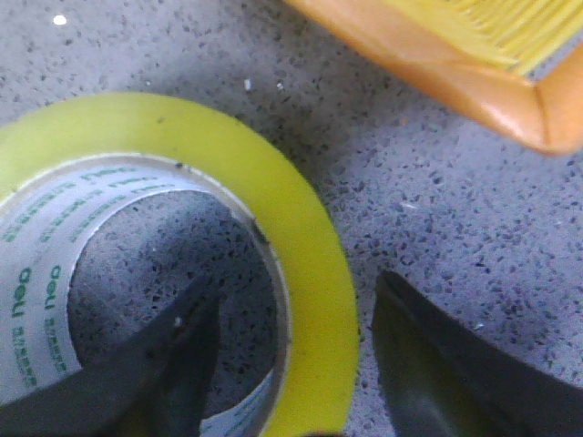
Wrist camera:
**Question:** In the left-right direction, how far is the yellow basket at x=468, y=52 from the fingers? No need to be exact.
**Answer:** Around 3 centimeters to the right.

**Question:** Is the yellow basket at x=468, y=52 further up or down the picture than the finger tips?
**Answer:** The yellow basket at x=468, y=52 is further up in the picture.

